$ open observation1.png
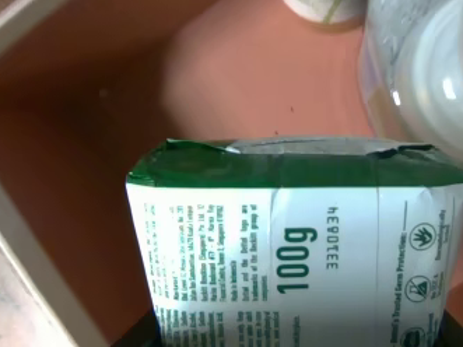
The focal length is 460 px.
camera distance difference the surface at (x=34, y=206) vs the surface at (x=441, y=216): 12.2 centimetres
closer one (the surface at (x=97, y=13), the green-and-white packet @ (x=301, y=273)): The green-and-white packet @ (x=301, y=273)
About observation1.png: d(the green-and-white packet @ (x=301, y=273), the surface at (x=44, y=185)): 15.6 centimetres
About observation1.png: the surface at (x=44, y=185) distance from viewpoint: 19.8 centimetres
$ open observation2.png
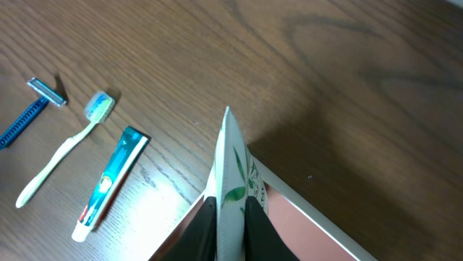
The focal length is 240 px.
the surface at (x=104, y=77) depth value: 29.2 centimetres
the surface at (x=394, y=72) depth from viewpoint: 24.9 centimetres
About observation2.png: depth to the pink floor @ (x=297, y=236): 24.8 centimetres
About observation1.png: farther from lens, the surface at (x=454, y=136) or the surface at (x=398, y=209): The surface at (x=454, y=136)
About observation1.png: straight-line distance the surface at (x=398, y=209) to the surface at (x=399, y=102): 5.5 centimetres
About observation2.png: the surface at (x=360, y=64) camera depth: 25.4 centimetres
